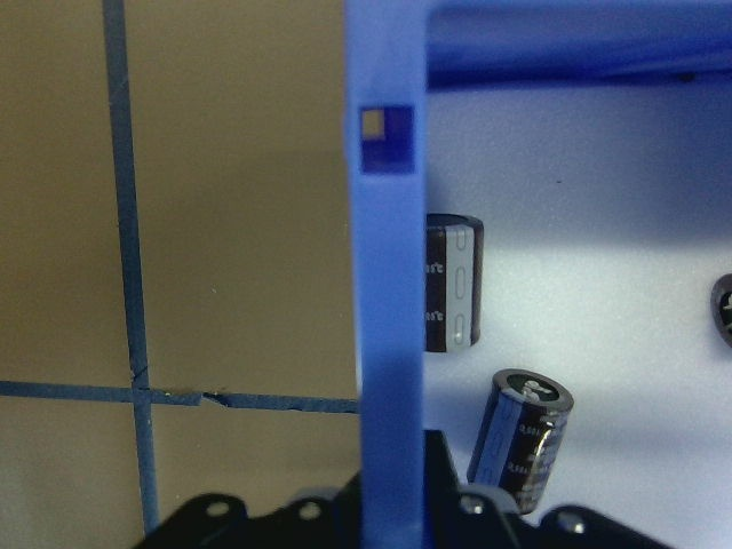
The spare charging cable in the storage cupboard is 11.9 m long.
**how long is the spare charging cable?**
The spare charging cable is 11.9 m long.

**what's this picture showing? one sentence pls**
A close view over the edge of a blue bin with a white bottom, with a few dark cylindrical parts that look like capacitors inside.

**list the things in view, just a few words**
blue bin, dark cylindrical parts, tan surface with blue lines, black gripper

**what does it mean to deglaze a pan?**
Loosening browned bits with liquid

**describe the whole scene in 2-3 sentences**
A blue bin with a pale bottom fills the right side, holding a few dark cylindrical parts that look like capacitors. To the left is a tan surface crossed by dark blue lines. Black gripper parts show along the bottom edge.

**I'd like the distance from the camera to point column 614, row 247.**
8.4 inches

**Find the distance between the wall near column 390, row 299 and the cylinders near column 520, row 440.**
5.5 inches

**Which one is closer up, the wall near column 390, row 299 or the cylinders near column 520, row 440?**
the wall

